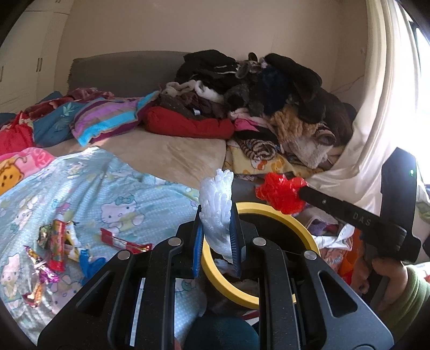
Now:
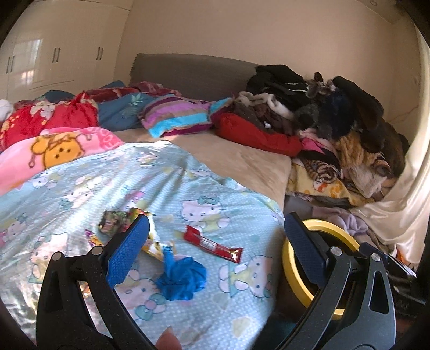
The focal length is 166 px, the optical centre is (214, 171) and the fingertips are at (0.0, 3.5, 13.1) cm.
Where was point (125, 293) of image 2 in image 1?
[62, 296]
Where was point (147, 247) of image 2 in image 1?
[67, 253]
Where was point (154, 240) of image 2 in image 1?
[74, 246]
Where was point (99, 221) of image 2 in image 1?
[37, 237]
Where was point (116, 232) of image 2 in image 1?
[46, 244]
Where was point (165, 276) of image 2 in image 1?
[86, 277]
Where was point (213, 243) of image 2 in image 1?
[124, 242]
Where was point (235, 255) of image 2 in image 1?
[146, 251]
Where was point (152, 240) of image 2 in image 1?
[72, 246]
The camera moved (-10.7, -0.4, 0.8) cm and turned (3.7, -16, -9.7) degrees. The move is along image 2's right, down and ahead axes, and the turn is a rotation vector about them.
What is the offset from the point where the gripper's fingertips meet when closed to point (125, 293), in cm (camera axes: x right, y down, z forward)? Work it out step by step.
In image 1: (62, 296)
Lens distortion: too large to triangulate
Estimated depth ~ 15.8 cm
Right of the camera ~ -12.4 cm
Down from the camera ~ 17.0 cm
From the fingertips = (right, down, depth) - fingertips = (-12.4, 17.0, 15.8) - (0.0, 3.5, 13.1) = (-12.4, 13.5, 2.7) cm
Between the fingers? no
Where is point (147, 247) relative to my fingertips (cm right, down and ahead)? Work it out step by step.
In image 1: (67, 253)
Lens distortion: too large to triangulate
Estimated depth ~ 21.8 cm
Right of the camera ~ -10.2 cm
Down from the camera ~ 11.6 cm
From the fingertips = (right, down, depth) - fingertips = (-10.2, 11.6, 21.8) - (0.0, 3.5, 13.1) = (-10.2, 8.1, 8.7) cm
Between the fingers? no
